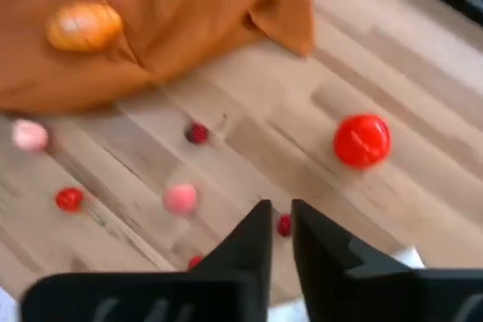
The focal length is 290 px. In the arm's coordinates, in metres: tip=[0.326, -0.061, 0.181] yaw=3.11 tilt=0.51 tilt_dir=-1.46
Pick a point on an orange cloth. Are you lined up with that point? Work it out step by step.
Orange cloth: pixel (172, 40)
Going straight down, the gripper lands at: (280, 207)
Offset right in the image ~ -0.113 m
Offset up in the image ~ 0.174 m
Image right, in the arm's axes = (cos(yaw), sin(yaw)) = (cos(3.11), sin(3.11)) = (-1.000, 0.032)
Image up, in the arm's axes = (-sin(yaw), cos(yaw)) = (-0.032, -1.000)
Move = offset right * image right + offset up * image up = -0.113 * (-1.000, 0.032) + 0.174 * (-0.032, -1.000) = (0.107, -0.178) m
Goal = tip + move = (0.326, -0.061) + (0.107, -0.178) = (0.433, -0.239) m
Length of the move = sqrt(0.107**2 + (-0.178)**2) = 0.208 m
Lined up (within 0.02 m)? 0.208 >= 0.02, so no
